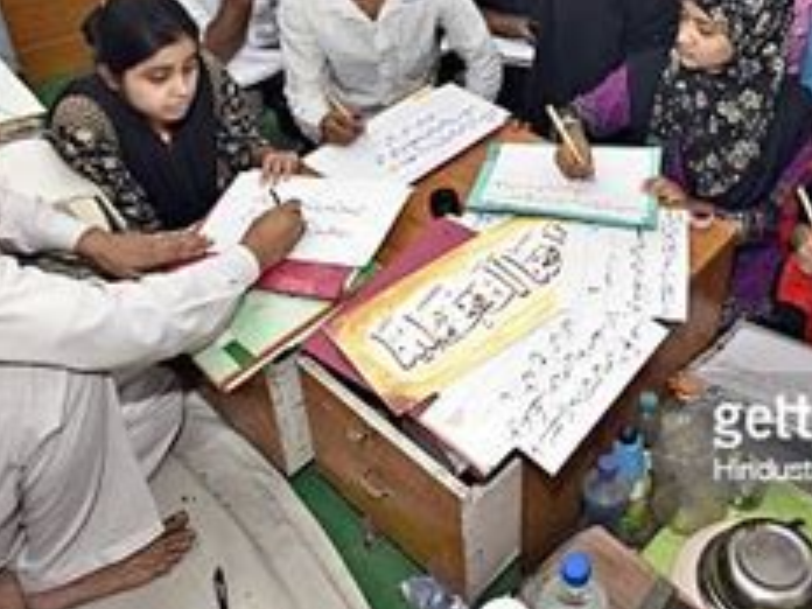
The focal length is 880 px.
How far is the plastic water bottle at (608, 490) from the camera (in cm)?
179.0
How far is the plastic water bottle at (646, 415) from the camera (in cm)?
186.1
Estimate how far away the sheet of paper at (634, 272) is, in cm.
176.0
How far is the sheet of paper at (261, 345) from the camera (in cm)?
164.2
